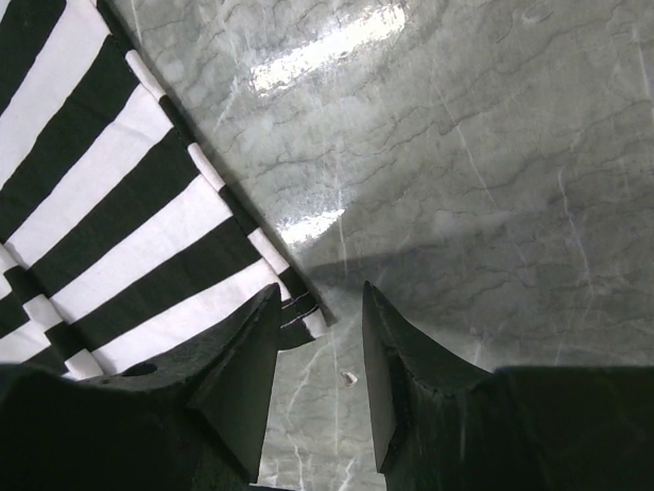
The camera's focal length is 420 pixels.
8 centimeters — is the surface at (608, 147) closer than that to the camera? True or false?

false

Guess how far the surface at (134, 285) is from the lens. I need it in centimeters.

20.2 centimeters

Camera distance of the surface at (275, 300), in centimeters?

14.1 centimeters

